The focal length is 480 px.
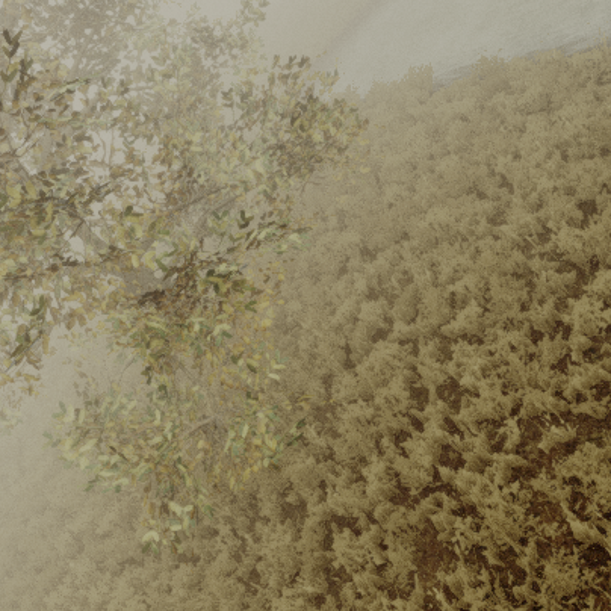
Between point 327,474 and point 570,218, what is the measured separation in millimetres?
5493

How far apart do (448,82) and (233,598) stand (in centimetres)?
1307

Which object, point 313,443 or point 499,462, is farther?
point 313,443

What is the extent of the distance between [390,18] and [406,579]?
20.9m

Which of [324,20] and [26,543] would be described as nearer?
[26,543]

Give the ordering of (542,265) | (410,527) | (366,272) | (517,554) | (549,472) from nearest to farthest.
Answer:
1. (517,554)
2. (549,472)
3. (410,527)
4. (542,265)
5. (366,272)

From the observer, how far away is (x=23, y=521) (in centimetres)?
1193

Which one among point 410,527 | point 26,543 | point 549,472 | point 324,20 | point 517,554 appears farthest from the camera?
point 324,20

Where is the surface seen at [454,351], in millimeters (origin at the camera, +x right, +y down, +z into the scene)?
(2240, 649, 7936)

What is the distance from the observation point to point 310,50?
2259 centimetres

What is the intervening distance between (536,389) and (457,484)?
4.92 feet

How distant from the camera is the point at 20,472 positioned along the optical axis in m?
13.9

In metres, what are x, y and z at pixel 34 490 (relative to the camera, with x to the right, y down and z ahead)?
(-6.94, 4.65, 12.14)

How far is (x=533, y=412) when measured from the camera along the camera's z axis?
21.6 ft

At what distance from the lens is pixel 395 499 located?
7049 mm

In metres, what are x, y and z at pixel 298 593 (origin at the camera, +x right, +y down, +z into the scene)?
(-0.15, 3.67, 6.76)

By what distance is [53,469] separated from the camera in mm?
12563

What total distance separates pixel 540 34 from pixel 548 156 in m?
5.47

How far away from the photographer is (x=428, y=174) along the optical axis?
1070 centimetres

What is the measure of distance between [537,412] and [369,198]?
21.1ft

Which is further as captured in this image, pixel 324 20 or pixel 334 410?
pixel 324 20

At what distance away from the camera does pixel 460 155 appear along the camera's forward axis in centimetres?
1064

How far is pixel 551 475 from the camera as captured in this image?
6172 millimetres
